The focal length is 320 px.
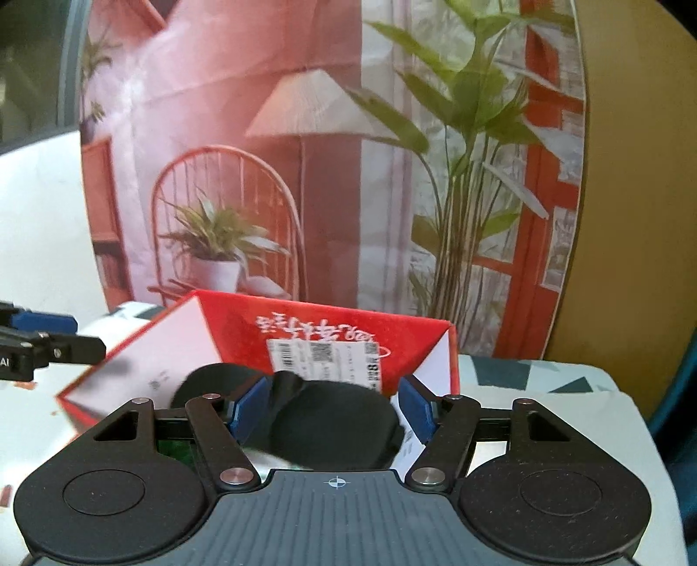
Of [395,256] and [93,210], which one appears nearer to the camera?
[395,256]

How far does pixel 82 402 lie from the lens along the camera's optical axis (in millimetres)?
223

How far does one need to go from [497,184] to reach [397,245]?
21.8 centimetres

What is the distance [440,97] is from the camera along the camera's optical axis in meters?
0.45

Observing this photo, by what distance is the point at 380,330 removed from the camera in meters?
0.34

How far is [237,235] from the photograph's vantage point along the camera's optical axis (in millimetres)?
677

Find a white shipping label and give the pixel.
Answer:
[322,357]

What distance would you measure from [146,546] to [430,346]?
1.075 feet

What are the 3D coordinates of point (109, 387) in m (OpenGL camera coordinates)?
(-0.226, -0.083, -0.261)

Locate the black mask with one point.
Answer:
[331,426]

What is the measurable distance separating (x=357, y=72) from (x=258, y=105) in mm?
205

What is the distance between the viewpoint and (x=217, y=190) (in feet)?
2.12

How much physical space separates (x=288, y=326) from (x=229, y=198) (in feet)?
1.34

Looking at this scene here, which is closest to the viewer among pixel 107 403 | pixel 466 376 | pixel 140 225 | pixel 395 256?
pixel 107 403

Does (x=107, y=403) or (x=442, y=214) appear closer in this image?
(x=107, y=403)

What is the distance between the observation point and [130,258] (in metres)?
0.81

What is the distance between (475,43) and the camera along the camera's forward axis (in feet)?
1.25

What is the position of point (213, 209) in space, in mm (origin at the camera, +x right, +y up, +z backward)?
(-273, 212, -668)

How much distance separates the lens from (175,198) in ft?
2.25
